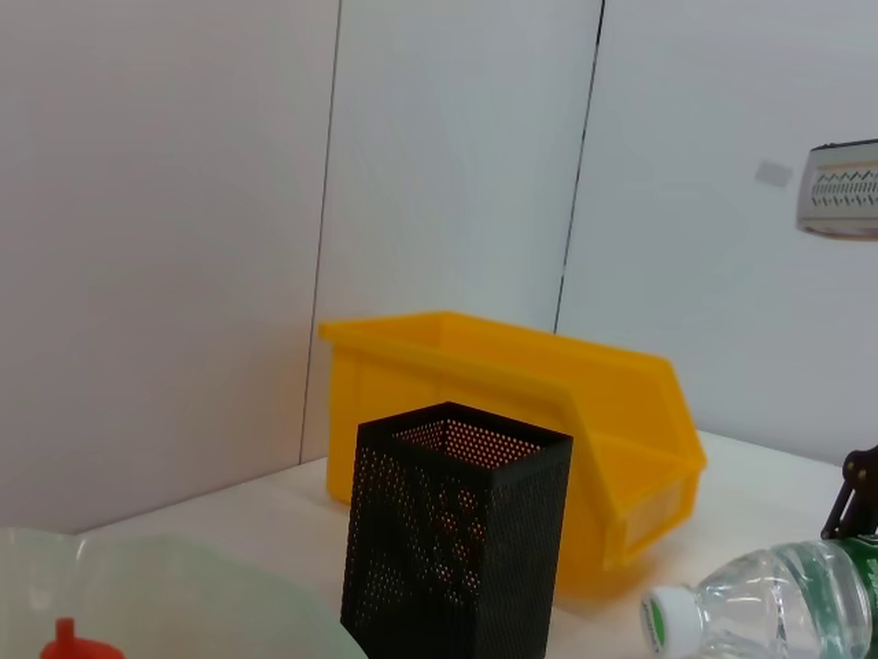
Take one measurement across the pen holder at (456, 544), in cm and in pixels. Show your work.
True span ~ 9.4 cm
Opposite edges: (348, 524), (558, 545)
Apparent span = sqrt((558 - 348)**2 + (545 - 524)**2) = 211 px
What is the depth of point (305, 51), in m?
0.537
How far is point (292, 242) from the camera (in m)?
0.560
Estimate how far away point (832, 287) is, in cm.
77.7
